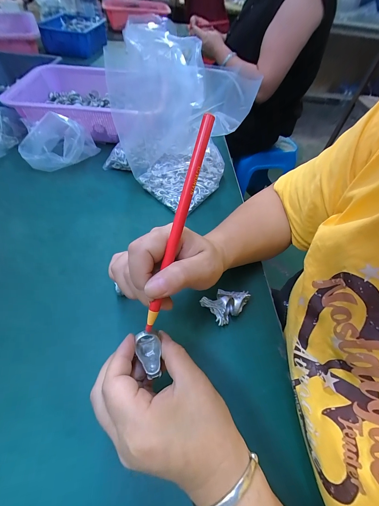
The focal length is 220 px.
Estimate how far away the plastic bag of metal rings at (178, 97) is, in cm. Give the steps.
Opposite edges: (105, 47), (235, 130)
Real size ≈ 25.3 cm
Size in the image = √((235 - 105)² + (130 - 47)²) = 154 px
Distance from the camera = focal length × real size / size in the image = 220 × 25.3 / 154 = 36.1 cm
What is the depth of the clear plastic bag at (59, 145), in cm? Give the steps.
Opposite edges: (29, 165), (84, 127)
Real size ≈ 12.3 cm
Size in the image = √((84 - 29)² + (165 - 127)²) = 67 px
Distance from the camera = focal length × real size / size in the image = 220 × 12.3 / 67 = 40.4 cm
